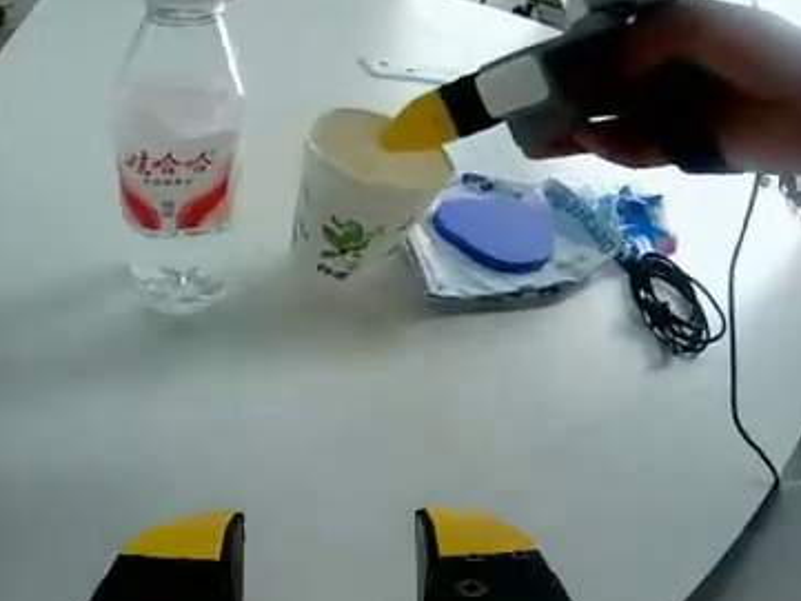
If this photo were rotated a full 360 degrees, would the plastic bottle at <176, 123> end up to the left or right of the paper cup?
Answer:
left
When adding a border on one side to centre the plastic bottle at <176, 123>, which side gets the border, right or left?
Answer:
left
